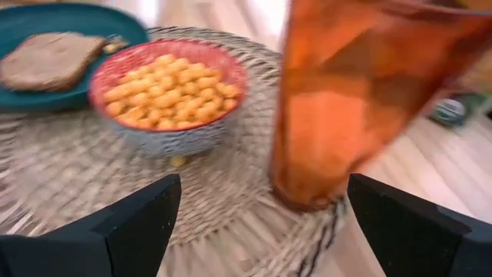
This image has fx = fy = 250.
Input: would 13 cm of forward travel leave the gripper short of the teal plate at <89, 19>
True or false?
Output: true
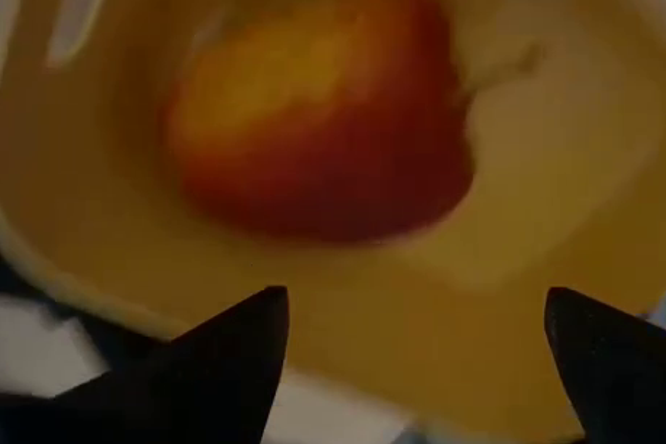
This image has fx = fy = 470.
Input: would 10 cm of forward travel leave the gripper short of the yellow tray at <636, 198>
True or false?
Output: false
